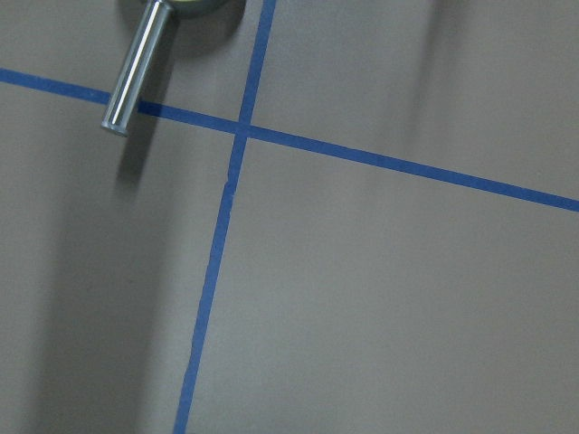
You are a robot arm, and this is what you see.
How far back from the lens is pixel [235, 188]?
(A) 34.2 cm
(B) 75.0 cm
A
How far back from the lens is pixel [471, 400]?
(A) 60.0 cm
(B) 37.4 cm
B
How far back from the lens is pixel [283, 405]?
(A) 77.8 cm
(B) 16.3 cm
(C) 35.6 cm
C
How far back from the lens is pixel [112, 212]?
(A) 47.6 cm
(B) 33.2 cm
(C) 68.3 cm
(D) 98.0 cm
B
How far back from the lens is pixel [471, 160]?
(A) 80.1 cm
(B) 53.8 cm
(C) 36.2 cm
C
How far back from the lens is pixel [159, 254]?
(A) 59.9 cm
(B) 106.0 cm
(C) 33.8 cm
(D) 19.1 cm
C
